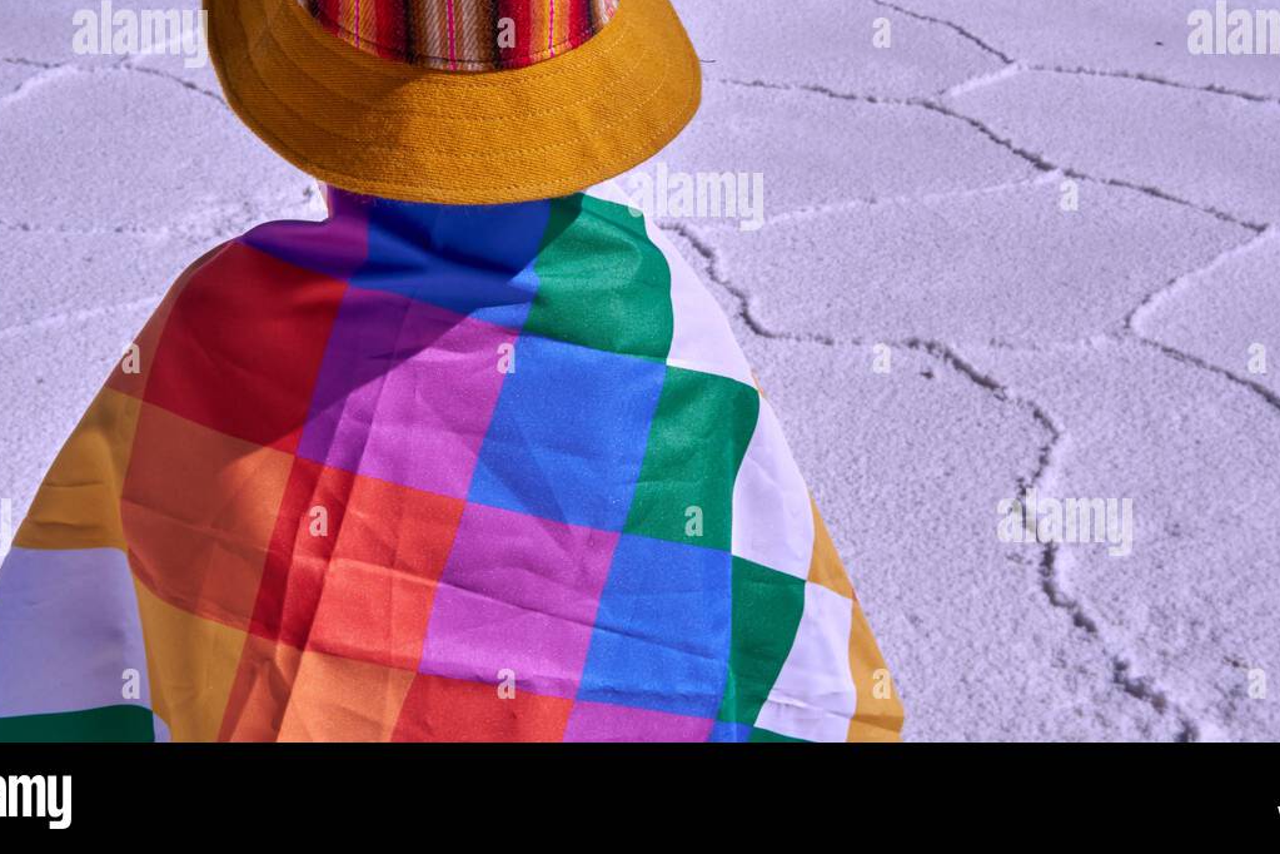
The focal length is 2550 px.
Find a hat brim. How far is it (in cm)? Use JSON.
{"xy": [437, 108], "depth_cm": 156.6}
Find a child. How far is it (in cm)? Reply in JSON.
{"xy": [436, 356], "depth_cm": 162.5}
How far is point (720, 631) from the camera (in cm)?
172.5
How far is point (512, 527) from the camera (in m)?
1.64
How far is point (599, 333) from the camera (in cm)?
166.1
